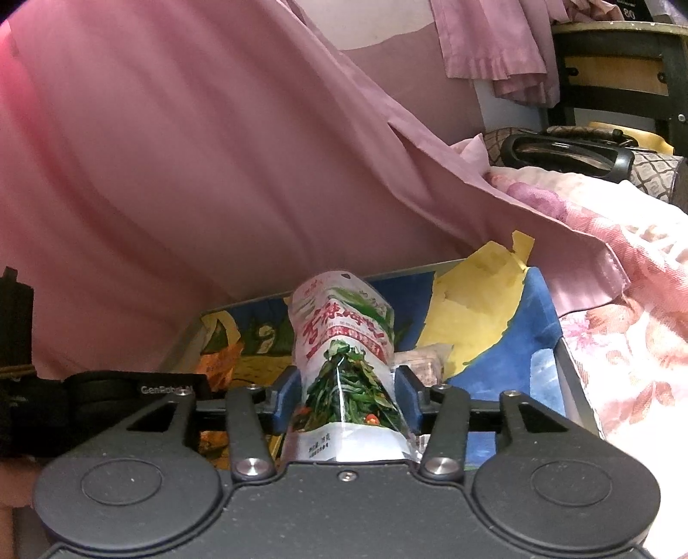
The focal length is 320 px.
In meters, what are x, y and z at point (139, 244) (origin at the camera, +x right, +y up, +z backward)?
(-0.242, 0.061, -0.316)

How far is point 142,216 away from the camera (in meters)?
0.259

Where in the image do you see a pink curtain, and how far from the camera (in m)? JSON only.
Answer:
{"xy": [193, 150], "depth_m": 0.258}

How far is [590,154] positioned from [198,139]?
0.444 m

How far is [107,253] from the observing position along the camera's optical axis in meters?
0.304

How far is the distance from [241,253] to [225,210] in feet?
0.162

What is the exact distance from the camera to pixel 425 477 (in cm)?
5.5

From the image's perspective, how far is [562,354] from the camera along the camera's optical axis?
0.158 meters

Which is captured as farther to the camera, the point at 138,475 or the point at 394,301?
the point at 394,301

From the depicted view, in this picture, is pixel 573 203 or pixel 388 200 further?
pixel 388 200

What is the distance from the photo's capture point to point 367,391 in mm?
118

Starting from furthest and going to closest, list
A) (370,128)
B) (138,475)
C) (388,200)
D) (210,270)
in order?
1. (210,270)
2. (388,200)
3. (370,128)
4. (138,475)

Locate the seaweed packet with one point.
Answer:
(344, 352)

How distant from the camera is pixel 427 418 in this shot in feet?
0.297

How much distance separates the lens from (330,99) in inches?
9.01

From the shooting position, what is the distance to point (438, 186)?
0.885ft

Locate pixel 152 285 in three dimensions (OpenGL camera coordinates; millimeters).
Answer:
(-238, 15, -340)

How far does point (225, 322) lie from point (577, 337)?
13.71 inches

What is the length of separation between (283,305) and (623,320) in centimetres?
31.3
